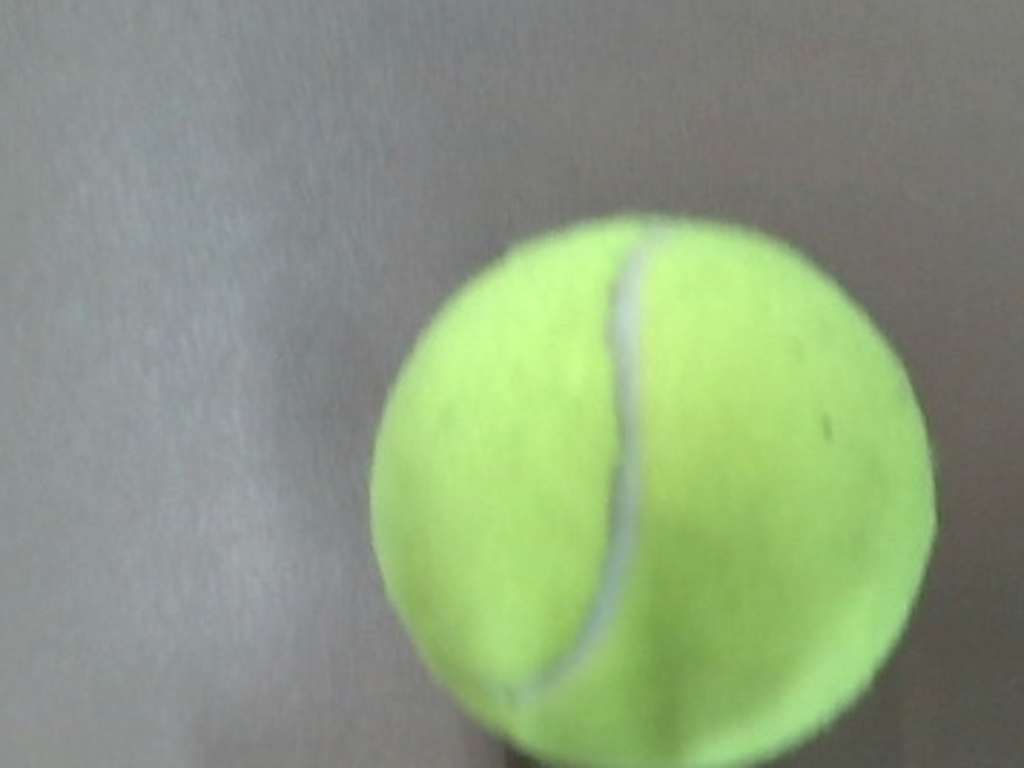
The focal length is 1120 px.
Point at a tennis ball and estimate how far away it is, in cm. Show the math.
Position in the image: (655, 517)
Opposite edges: (371, 500), (933, 500)
Apparent span = 933 - 371 = 562 px
Actual span ≈ 6.5 cm
Distance = focal length × actual span / apparent span = 1120 × 6.5 / 562 = 13.0 cm
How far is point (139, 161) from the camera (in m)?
0.146
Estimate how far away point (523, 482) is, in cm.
12.1
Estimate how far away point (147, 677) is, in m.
0.153
